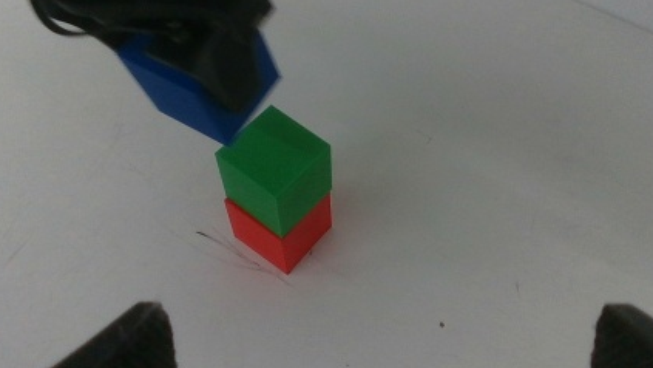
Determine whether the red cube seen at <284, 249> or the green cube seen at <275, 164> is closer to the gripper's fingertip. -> the green cube
